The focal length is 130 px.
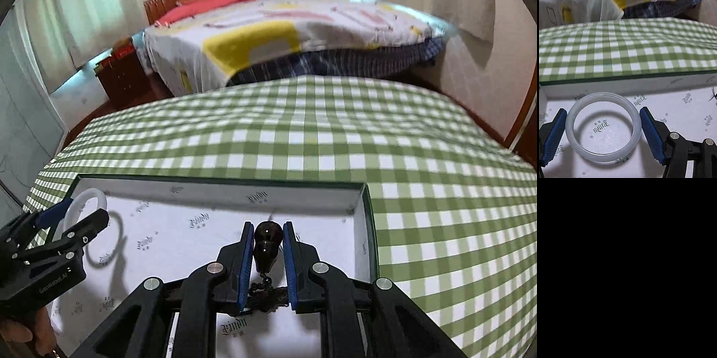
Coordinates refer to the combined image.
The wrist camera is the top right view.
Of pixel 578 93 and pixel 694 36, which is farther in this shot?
pixel 694 36

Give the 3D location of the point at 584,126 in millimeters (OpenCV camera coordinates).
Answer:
(-49, 45, 140)

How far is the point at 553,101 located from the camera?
0.152 meters

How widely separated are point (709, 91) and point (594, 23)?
0.314 m

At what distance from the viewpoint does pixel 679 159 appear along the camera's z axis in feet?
0.194

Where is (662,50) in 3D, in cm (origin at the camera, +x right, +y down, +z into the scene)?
(6.3, -6.6, 21.8)

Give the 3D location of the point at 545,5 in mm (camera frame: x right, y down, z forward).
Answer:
(-434, -458, 491)

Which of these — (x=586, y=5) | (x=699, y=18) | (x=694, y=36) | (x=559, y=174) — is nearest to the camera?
(x=559, y=174)

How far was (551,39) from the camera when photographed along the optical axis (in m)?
0.232

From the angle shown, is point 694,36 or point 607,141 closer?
point 607,141

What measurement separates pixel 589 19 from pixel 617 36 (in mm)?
194

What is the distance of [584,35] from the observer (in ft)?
0.815

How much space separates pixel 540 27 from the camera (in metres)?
0.752

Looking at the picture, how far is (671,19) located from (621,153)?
15.03 inches

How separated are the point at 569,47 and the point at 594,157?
8.01 inches

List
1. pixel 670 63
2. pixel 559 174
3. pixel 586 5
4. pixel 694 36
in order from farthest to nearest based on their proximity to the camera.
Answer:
1. pixel 586 5
2. pixel 694 36
3. pixel 670 63
4. pixel 559 174

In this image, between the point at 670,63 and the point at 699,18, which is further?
the point at 699,18

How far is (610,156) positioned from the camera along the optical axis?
99 mm

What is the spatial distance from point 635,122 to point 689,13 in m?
1.726

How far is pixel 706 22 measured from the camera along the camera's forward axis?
1.256m

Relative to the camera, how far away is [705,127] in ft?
0.502

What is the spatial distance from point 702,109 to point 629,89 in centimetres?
11.4

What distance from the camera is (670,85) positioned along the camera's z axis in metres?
0.171
